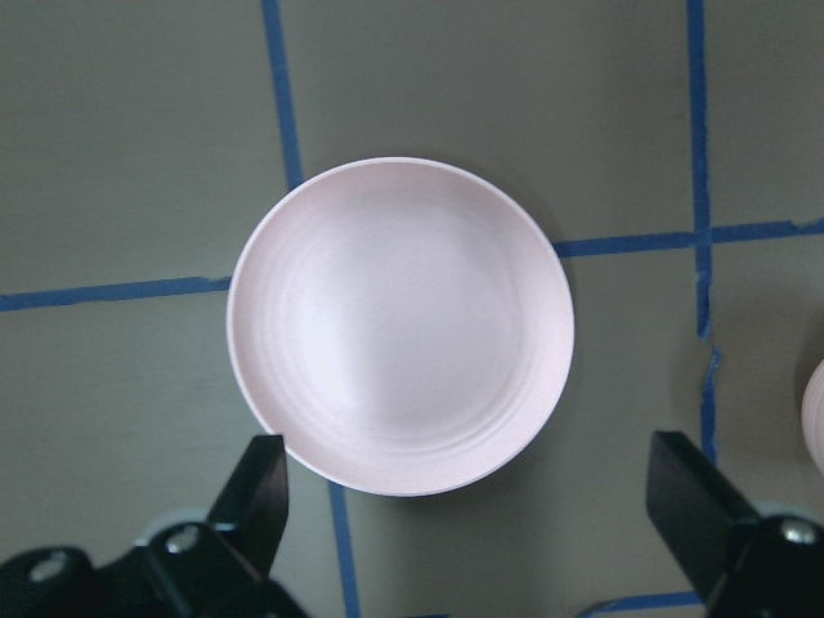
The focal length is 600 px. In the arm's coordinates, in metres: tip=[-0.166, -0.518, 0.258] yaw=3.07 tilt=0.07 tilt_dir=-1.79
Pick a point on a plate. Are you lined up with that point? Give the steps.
Plate: at (399, 316)
Where the gripper would land: (445, 325)
Error right in the picture ≈ -0.029 m
Error up in the picture ≈ 0.006 m
Picture right, in the arm's axes = (cos(yaw), sin(yaw)) = (cos(3.07), sin(3.07)) = (-0.997, 0.072)
Picture up, in the arm's axes = (-sin(yaw), cos(yaw)) = (-0.072, -0.997)
Move = error right * picture right + error up * picture up = -0.029 * (-0.997, 0.072) + 0.006 * (-0.072, -0.997) = (0.028, -0.008) m
Goal = tip + move = (-0.166, -0.518) + (0.028, -0.008) = (-0.138, -0.526) m
Length of the move = sqrt(0.028^2 + (-0.008)^2) = 0.029 m
Lined up (within 0.02 m)? 0.029 >= 0.02, so no
